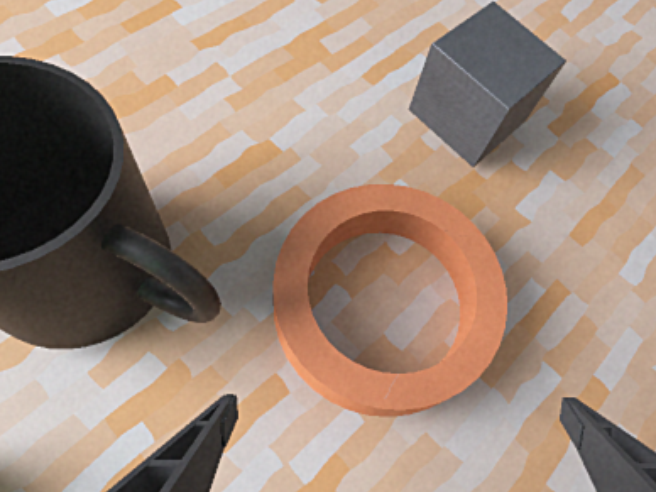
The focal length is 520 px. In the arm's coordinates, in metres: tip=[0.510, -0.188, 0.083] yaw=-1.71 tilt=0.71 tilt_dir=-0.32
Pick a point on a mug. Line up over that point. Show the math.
Mug: pixel (7, 195)
Where the gripper would land if lowered vertically: (361, 431)
Error right in the picture ≈ -0.156 m
Error up in the picture ≈ 0.092 m
Picture right, in the arm's axes = (cos(yaw), sin(yaw)) = (cos(-1.71), sin(-1.71)) = (-0.139, -0.990)
Picture up, in the arm's axes = (-sin(yaw), cos(yaw)) = (0.990, -0.139)
Move = error right * picture right + error up * picture up = -0.156 * (-0.139, -0.990) + 0.092 * (0.990, -0.139) = (0.113, 0.142) m
Target = tip + move = (0.510, -0.188) + (0.113, 0.142) = (0.623, -0.046) m
Distance to move = sqrt(0.113^2 + 0.142^2) = 0.181 m
Lined up before the move (within 0.02 m)? 0.181 >= 0.02, so no
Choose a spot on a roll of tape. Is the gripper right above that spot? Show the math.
Roll of tape: pixel (430, 234)
Where the gripper would land if lowered vertically: (361, 431)
Error right in the picture ≈ 0.031 m
Error up in the picture ≈ 0.091 m
Picture right, in the arm's axes = (cos(yaw), sin(yaw)) = (cos(-1.71), sin(-1.71)) = (-0.139, -0.990)
Picture up, in the arm's axes = (-sin(yaw), cos(yaw)) = (0.990, -0.139)
Move = error right * picture right + error up * picture up = 0.031 * (-0.139, -0.990) + 0.091 * (0.990, -0.139) = (0.086, -0.043) m
Target = tip + move = (0.510, -0.188) + (0.086, -0.043) = (0.596, -0.231) m
Distance to move = sqrt(0.086^2 + (-0.043)^2) = 0.096 m
Lined up (within 0.02 m)? 0.096 >= 0.02, so no
